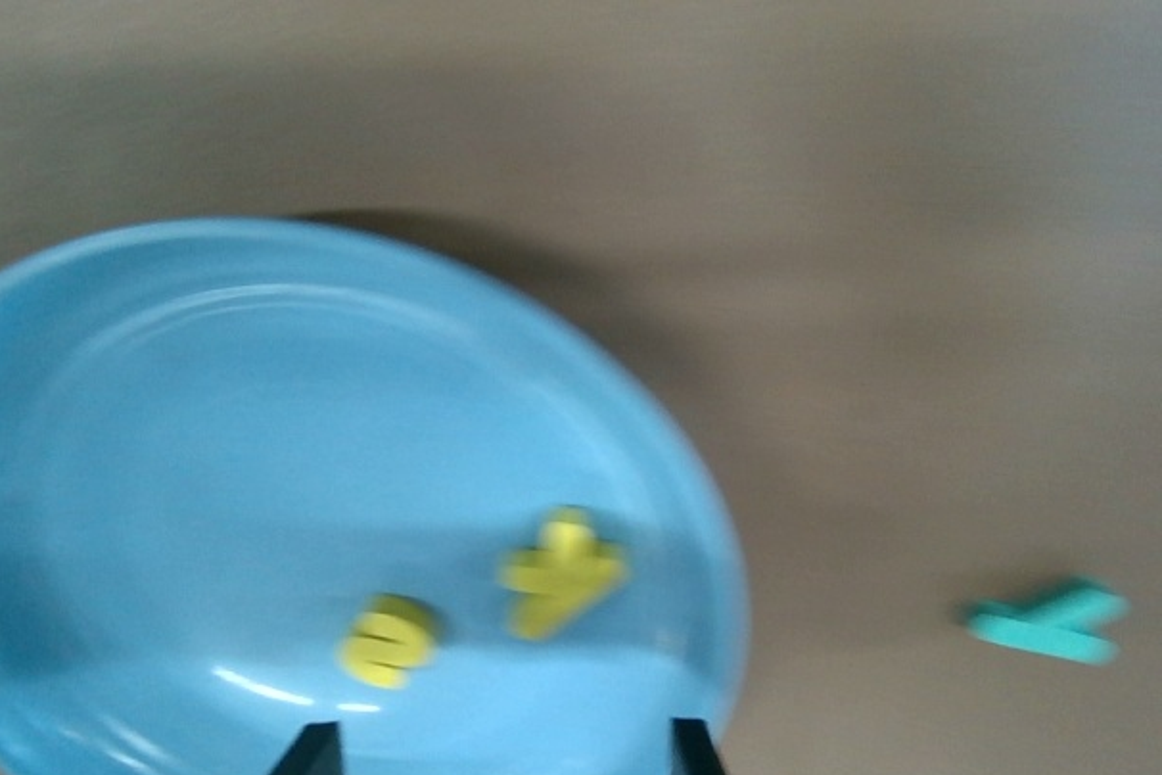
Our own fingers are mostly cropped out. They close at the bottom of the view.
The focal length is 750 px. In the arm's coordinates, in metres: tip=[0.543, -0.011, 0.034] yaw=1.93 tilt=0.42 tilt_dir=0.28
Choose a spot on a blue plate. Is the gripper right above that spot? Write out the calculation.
Blue plate: pixel (167, 422)
Spot straight below the gripper: (519, 636)
Gap right in the image ≈ -0.078 m
Gap up in the image ≈ 0.063 m
Image right, in the arm's axes = (cos(yaw), sin(yaw)) = (cos(1.93), sin(1.93)) = (-0.352, 0.936)
Image up, in the arm's axes = (-sin(yaw), cos(yaw)) = (-0.936, -0.352)
Move = gap right × image right + gap up × image up = -0.078 × (-0.352, 0.936) + 0.063 × (-0.936, -0.352) = (-0.032, -0.095) m
Target = tip + move = (0.543, -0.011) + (-0.032, -0.095) = (0.511, -0.106) m
Distance to move = √((-0.032)² + (-0.095)²) = 0.100 m
Lined up (within 0.02 m)? 0.100 ≥ 0.02, so no
